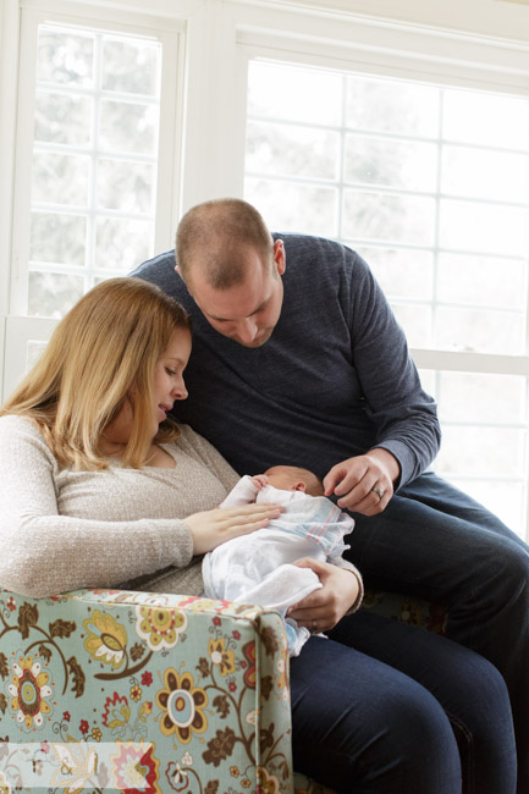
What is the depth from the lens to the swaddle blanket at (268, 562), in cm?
139.1
